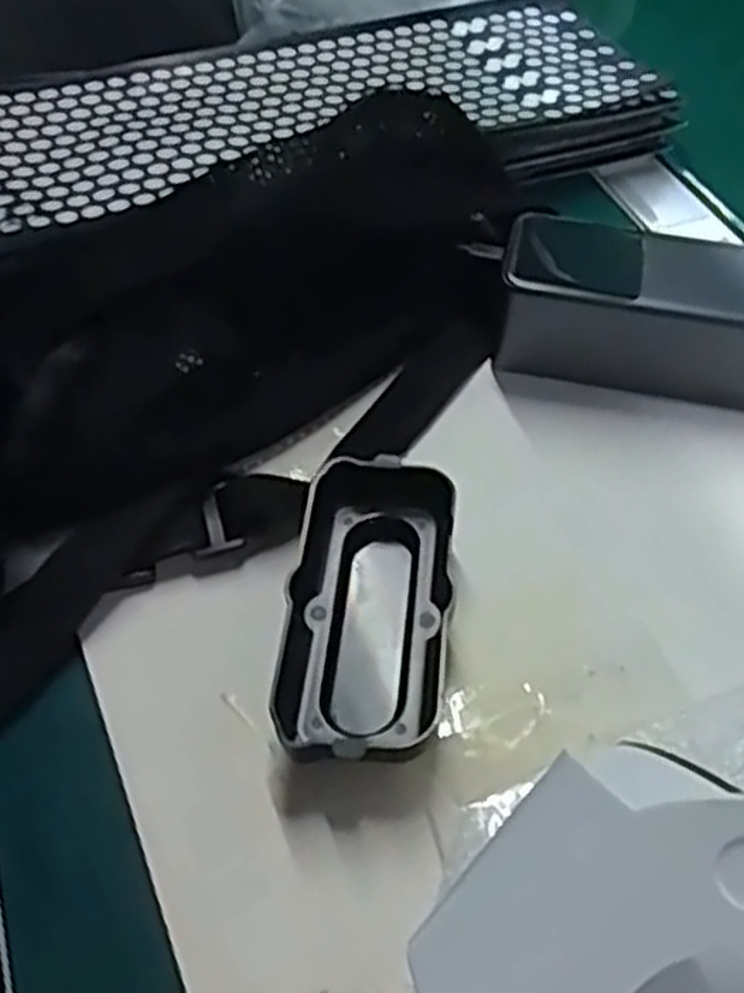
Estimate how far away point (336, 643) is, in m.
0.32
